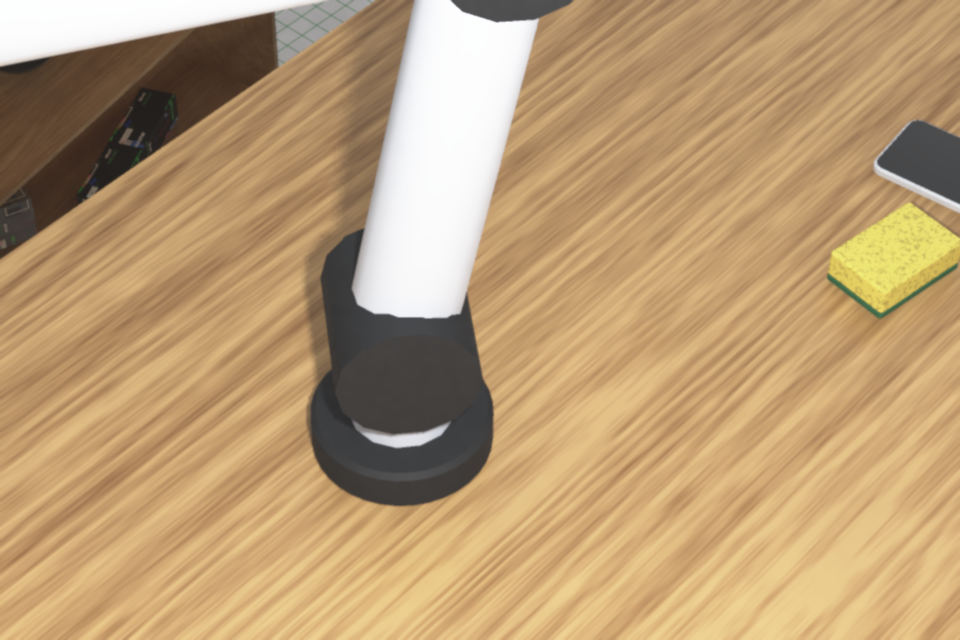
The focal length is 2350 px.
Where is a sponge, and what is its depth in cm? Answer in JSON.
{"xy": [894, 260], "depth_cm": 176.6}
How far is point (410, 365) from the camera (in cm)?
154.6
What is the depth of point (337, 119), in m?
1.914
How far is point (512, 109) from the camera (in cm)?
143.6
